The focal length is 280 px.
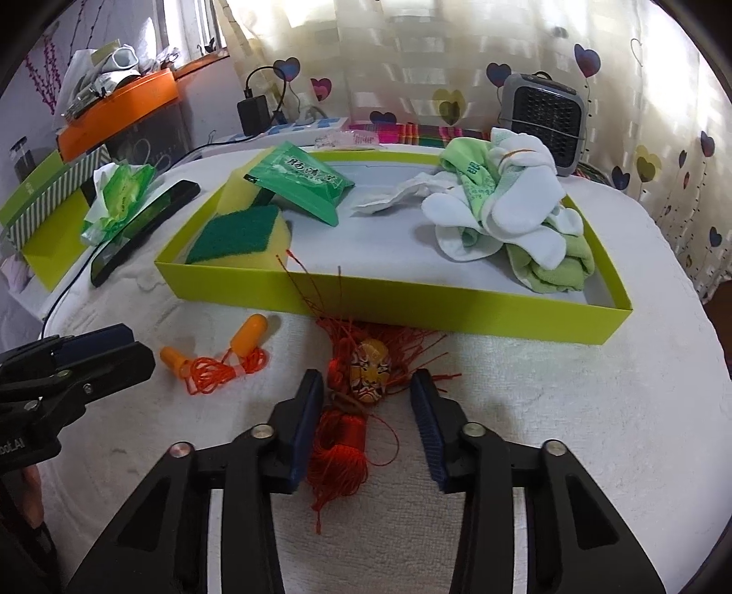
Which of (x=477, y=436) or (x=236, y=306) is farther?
(x=236, y=306)

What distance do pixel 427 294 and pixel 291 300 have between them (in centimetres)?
6.5

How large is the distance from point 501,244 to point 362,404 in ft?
0.372

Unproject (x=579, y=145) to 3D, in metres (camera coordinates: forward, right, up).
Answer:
(0.236, 0.277, 0.208)

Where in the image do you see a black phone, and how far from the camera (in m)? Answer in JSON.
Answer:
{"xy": [142, 228], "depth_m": 0.219}

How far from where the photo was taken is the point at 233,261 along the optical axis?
0.465ft

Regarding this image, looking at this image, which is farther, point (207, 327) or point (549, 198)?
point (207, 327)

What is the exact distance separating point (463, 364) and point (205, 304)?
0.516 feet

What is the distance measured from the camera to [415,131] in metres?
0.385

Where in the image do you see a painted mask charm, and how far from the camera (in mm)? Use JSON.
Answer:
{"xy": [368, 373], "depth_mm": 114}

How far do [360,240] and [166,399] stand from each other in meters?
0.155

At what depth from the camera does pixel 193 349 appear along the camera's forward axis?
142 mm

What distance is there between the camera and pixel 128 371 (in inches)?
3.57

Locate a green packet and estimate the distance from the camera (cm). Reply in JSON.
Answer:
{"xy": [300, 180], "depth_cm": 17.8}

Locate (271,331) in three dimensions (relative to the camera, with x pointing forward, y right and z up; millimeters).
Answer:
(147, -50, -14)

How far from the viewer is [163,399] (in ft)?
0.399

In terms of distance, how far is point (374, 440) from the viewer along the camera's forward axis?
109 millimetres

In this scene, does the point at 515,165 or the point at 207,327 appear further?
the point at 207,327

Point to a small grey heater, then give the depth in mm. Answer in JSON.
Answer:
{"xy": [545, 118], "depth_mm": 238}

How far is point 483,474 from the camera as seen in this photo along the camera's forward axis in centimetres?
5.7

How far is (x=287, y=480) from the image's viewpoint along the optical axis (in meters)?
0.063

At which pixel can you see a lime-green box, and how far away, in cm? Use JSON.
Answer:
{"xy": [389, 292], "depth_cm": 11.8}

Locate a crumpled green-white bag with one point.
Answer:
[119,200]
